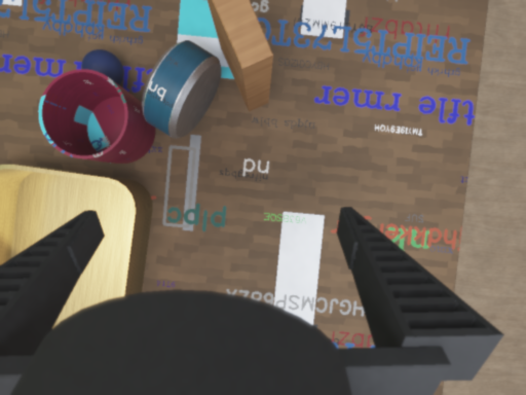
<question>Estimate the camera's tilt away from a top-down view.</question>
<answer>2 deg</answer>
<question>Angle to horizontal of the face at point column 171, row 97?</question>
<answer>20 deg</answer>
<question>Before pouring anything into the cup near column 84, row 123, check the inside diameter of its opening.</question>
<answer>7.0 cm</answer>
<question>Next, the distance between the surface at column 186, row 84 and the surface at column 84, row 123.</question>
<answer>14.5 cm</answer>
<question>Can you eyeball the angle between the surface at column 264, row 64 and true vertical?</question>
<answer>1 deg</answer>
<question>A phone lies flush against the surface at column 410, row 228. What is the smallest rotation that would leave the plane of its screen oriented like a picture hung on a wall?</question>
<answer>90 deg</answer>
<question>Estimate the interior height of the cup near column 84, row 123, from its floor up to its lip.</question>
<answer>7.0 cm</answer>
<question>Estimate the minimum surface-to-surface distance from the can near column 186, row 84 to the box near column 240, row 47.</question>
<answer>0.8 cm</answer>
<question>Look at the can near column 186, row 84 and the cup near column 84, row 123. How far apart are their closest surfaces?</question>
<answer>0.5 cm</answer>
